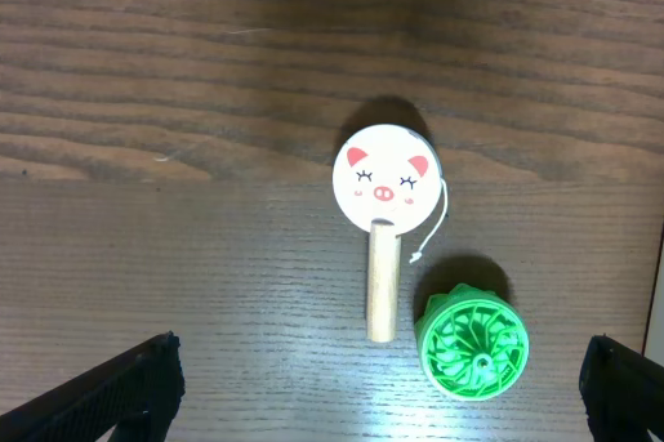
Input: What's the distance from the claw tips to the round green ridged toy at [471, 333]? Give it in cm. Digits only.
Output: 10.7
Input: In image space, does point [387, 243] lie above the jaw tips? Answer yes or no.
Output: yes
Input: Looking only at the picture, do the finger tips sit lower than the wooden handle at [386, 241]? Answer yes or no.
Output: yes
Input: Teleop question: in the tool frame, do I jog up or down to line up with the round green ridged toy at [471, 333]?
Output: down
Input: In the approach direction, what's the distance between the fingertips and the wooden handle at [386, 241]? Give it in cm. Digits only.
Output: 9.5
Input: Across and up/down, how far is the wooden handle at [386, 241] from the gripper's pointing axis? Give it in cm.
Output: right by 0.5, then down by 2.4
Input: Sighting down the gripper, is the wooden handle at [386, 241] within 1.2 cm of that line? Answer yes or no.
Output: no
